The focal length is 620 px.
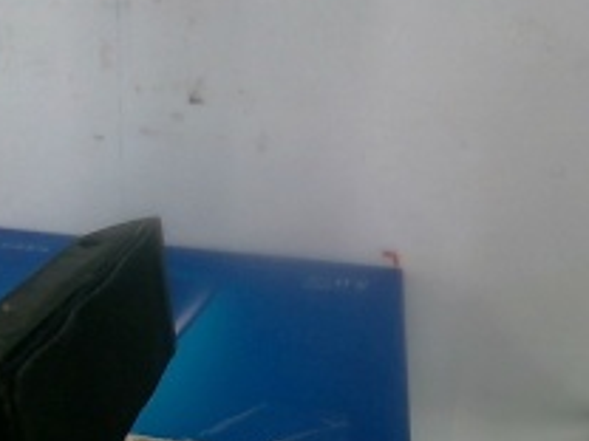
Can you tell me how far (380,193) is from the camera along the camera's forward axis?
0.333m

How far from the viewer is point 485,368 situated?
358 mm

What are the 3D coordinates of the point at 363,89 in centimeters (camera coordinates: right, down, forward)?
(3.7, -6.8, 31.6)

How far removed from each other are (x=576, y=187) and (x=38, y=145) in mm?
293

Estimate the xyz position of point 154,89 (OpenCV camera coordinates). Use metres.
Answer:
(-0.072, -0.069, 0.333)

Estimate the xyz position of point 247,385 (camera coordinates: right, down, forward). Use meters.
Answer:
(-0.016, 0.061, 0.234)

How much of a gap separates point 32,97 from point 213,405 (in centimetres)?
20.8

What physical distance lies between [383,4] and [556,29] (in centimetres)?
8.8

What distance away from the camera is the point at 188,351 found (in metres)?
0.256

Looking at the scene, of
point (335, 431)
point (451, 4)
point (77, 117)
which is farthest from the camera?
point (77, 117)

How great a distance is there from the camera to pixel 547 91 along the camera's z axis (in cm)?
30.3

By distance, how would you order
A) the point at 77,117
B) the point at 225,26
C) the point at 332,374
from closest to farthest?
1. the point at 332,374
2. the point at 225,26
3. the point at 77,117

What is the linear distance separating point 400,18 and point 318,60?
4.7 centimetres

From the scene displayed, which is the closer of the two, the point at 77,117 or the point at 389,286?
the point at 389,286

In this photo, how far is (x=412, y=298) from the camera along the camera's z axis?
1.150ft

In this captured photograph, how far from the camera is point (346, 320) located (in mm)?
284

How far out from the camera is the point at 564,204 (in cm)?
32.1

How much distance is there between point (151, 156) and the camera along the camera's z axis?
345mm

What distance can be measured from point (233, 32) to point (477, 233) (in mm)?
168

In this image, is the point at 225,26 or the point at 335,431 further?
the point at 225,26

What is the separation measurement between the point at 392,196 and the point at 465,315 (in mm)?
84

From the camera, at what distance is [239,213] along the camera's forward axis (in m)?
0.348

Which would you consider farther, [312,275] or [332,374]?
[312,275]
